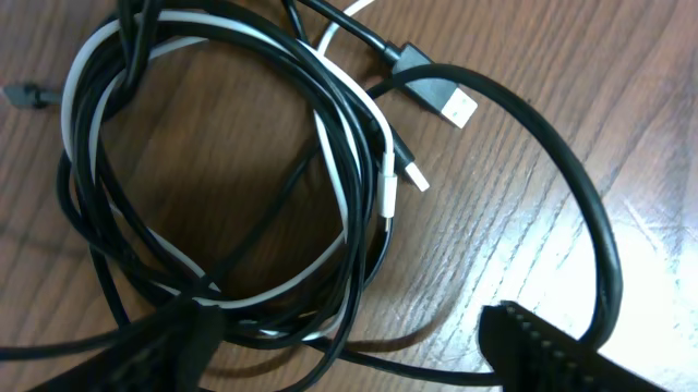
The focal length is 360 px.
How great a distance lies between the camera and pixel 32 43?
0.532 ft

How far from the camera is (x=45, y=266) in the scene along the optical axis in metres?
0.166

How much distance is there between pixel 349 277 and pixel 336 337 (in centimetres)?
2.6

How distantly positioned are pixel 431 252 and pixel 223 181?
9.7cm

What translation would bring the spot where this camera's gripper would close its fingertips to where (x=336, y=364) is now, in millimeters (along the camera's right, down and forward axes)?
(-6, 41, 62)

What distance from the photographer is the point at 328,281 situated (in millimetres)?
149

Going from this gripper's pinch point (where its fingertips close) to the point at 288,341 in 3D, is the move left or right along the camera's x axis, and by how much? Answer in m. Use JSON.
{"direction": "left", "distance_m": 0.025}

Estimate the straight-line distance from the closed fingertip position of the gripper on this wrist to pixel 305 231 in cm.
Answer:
6.6

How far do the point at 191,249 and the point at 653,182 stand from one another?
200mm

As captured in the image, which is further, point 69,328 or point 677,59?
point 69,328

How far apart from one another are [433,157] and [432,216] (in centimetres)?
2.5

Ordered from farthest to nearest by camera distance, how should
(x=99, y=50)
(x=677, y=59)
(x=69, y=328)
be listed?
1. (x=69, y=328)
2. (x=677, y=59)
3. (x=99, y=50)

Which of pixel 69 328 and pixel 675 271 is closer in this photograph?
pixel 675 271

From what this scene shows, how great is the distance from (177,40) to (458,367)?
0.188 meters

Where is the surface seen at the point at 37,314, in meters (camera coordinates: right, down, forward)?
(-0.150, 0.056, 0.167)

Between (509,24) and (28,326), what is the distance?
258mm

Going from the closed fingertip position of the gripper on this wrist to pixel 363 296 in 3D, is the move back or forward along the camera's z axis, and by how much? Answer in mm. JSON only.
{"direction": "forward", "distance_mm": 60}

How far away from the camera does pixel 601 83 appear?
0.145 m

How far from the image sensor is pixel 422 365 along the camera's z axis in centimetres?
15.4

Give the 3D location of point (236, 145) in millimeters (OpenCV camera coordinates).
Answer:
(-51, -23, 157)

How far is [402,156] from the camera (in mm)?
137

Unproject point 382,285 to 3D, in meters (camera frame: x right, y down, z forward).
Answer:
(0.013, 0.039, 0.154)

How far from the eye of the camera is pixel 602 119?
0.476 ft

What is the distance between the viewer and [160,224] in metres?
0.161

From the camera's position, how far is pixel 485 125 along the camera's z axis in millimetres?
149

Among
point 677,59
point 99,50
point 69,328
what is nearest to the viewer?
point 99,50
